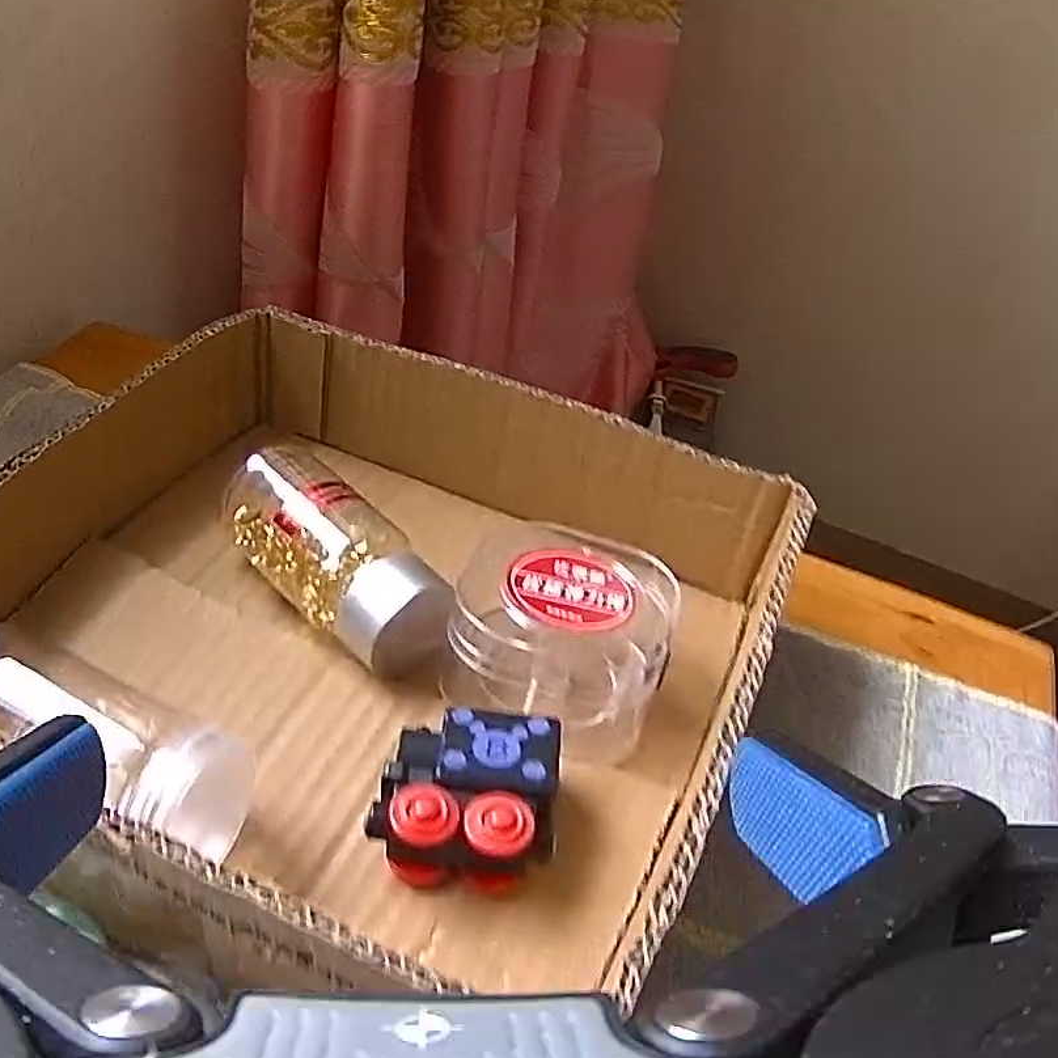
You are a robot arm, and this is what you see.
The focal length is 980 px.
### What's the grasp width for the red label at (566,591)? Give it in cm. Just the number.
4.4

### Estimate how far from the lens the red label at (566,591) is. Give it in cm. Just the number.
32.3

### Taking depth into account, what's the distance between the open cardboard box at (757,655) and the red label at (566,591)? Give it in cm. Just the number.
6.9

